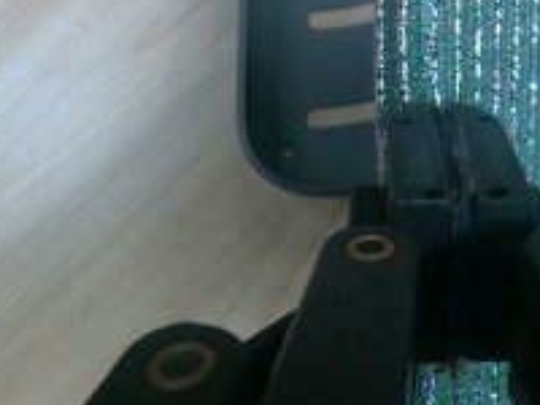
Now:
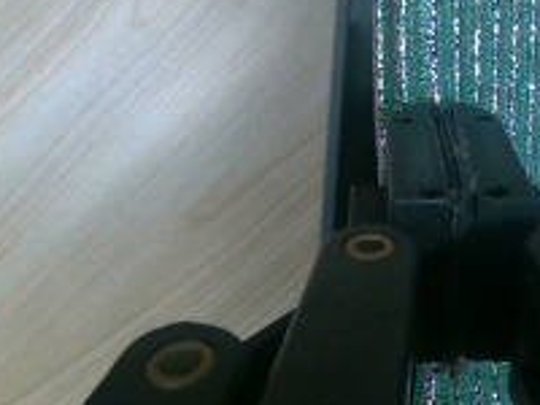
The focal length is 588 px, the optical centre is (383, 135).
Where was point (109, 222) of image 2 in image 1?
[72, 50]
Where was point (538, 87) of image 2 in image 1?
moved
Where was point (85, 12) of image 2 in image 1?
out of view
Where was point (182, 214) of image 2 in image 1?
[131, 42]
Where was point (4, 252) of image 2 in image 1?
out of view
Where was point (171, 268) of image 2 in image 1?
[124, 83]
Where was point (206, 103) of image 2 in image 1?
out of view
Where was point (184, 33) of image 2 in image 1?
out of view
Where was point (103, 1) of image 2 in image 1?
out of view
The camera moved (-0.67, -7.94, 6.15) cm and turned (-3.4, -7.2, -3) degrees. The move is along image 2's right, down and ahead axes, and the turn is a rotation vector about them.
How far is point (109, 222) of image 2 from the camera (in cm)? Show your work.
In image 1: (72, 50)
Lens distortion: small
Without the rotation = (72, 50) rotated by (3.4, 7.2, 3) degrees = (164, 6)
Shift in y = 6 - 222 = -216 px
Pixels from centre = 6 - 135 = -129 px
Depth = (focal length × move down - pixels from centre × move ahead) / shift = (588 × (-7.94) - (-129) × 6.15) / (-216) = (-4668.72 - (-793.35)) / (-216) = -3875.37 / (-216) = 17.9 cm
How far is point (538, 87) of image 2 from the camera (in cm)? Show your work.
In image 1: it moved, so can't triangulate
Depth by eye ≈ 14.7 cm
